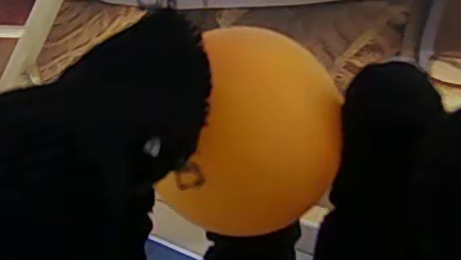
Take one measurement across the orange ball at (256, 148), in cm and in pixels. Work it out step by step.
True size ≈ 4.0 cm
Edges: (230, 235), (289, 39)
Size in pixels = √((289 - 230)² + (235 - 39)²) = 205 px
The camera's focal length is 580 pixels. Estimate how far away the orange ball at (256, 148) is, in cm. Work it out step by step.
Distance = focal length · true size / size in pixels = 580 · 4.0 / 205 = 11.3 cm
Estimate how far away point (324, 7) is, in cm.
59.9
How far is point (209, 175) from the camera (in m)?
0.108
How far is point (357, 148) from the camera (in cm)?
10.6
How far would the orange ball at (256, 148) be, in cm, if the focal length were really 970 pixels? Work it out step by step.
Distance = focal length · true size / size in pixels = 970 · 4.0 / 205 = 18.9 cm
